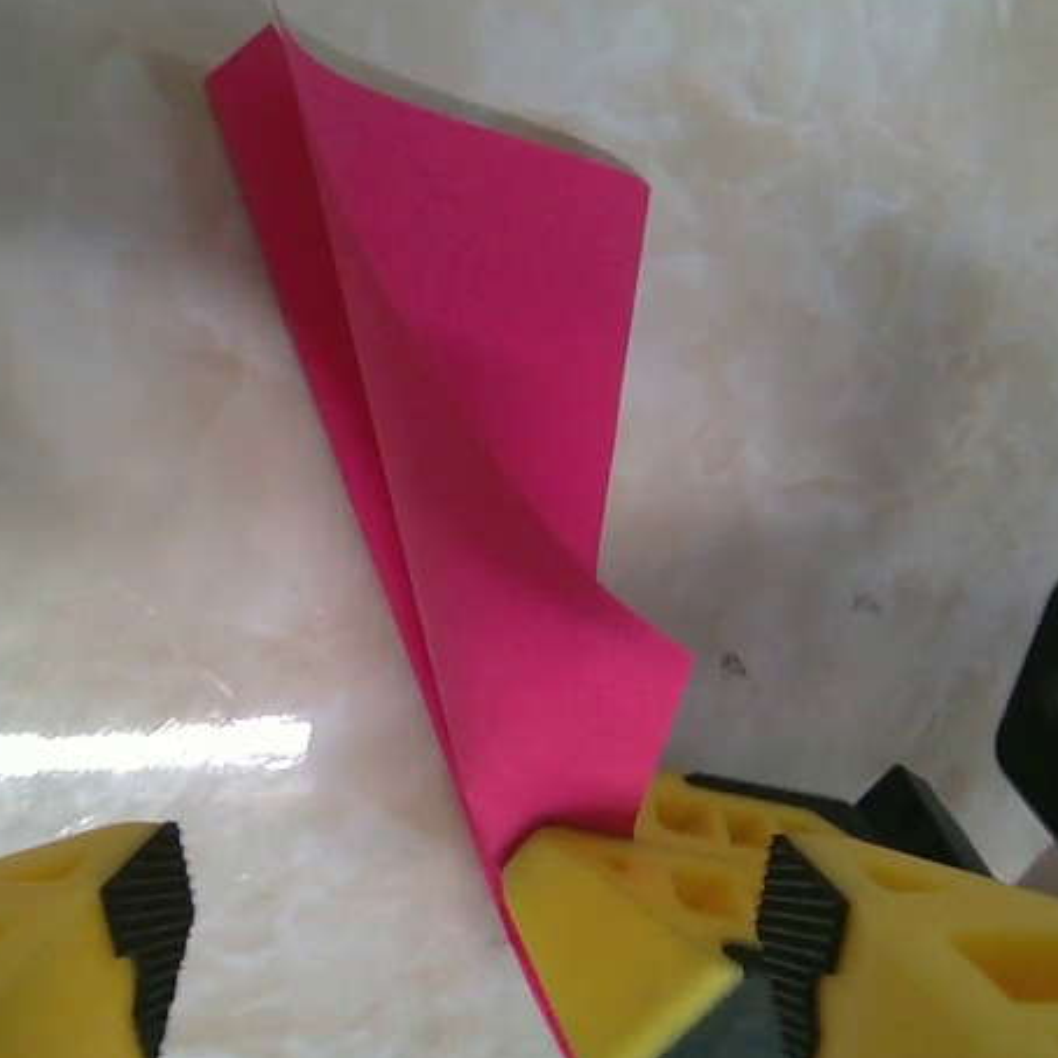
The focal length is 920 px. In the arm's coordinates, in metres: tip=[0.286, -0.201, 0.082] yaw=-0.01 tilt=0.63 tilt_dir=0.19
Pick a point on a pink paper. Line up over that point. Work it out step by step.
Pink paper: at (455, 262)
Spot straight below the gripper: (224, 636)
Gap right in the picture ~ 0.041 m
Gap up in the picture ~ 0.056 m
Picture right, in the arm's axes = (cos(yaw), sin(yaw)) = (cos(-0.01), sin(-0.01)) = (1.000, -0.010)
Picture up, in the arm's axes = (-sin(yaw), cos(yaw)) = (0.010, 1.000)
Move = gap right * picture right + gap up * picture up = 0.041 * (1.000, -0.010) + 0.056 * (0.010, 1.000) = (0.042, 0.056) m
New position = tip + move = (0.286, -0.201) + (0.042, 0.056) = (0.328, -0.145) m
Distance to move = sqrt(0.042**2 + 0.056**2) = 0.070 m
Already lined up (within 0.02 m)? 0.070 >= 0.02, so no
